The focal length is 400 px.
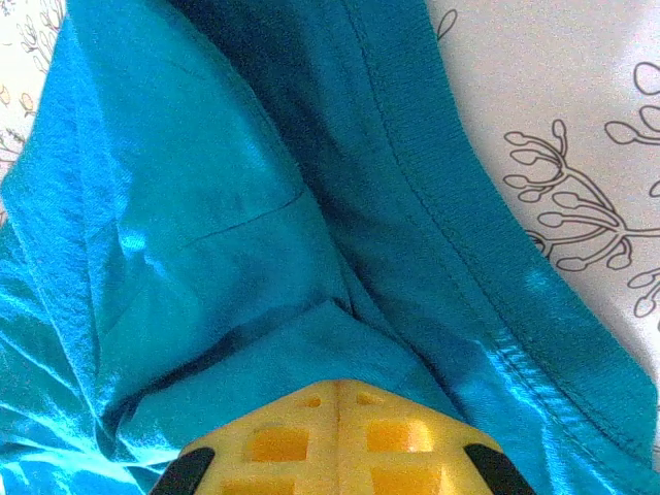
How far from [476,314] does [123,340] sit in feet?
0.402

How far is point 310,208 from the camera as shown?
0.310ft

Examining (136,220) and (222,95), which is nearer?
(222,95)

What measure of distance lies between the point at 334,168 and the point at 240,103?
28 mm

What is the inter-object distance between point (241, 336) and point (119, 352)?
0.057 metres

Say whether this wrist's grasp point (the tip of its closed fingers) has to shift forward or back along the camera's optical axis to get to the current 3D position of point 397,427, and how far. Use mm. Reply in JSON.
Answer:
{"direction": "back", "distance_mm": 22}

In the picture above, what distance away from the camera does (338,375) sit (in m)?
0.103

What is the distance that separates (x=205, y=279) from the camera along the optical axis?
0.363ft

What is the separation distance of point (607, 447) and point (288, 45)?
0.117m

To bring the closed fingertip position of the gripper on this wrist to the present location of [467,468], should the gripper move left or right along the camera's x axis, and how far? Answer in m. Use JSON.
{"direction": "right", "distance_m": 0.018}

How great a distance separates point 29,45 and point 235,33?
0.338ft

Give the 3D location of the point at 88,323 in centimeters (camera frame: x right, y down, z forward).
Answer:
(-10.1, 3.1, 16.4)

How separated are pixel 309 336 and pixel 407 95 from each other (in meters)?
0.064

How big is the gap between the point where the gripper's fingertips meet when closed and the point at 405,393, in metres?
0.019

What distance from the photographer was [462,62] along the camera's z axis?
8.3 centimetres

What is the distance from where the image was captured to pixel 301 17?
0.305 ft

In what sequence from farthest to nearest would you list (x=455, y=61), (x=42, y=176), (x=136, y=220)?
(x=42, y=176)
(x=136, y=220)
(x=455, y=61)

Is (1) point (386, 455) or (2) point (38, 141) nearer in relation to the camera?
(1) point (386, 455)

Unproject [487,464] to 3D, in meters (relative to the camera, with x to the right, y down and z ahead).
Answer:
(0.022, 0.031, 0.057)

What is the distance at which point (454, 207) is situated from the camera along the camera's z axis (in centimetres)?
9.1

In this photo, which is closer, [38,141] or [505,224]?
[505,224]

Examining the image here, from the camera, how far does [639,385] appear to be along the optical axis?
86 mm

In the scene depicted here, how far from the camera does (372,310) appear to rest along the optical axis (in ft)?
0.351

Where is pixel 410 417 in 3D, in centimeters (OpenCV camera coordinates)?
(1.4, 3.0, 7.2)

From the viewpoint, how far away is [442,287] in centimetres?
9.9

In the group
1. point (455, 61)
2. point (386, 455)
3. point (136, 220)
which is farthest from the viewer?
point (136, 220)

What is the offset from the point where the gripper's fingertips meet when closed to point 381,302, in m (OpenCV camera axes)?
(0.012, -0.021, 0.016)
